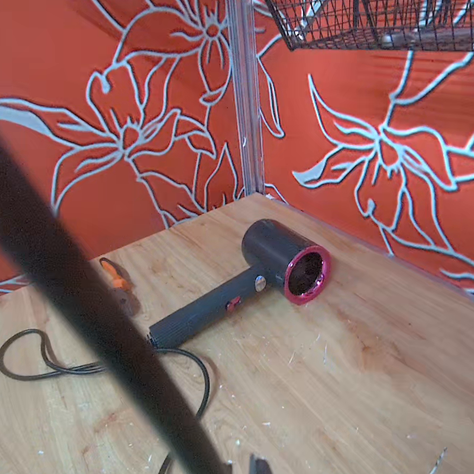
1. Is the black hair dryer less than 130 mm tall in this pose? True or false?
True
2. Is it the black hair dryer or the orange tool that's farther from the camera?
orange tool
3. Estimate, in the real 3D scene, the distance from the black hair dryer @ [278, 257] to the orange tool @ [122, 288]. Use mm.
233
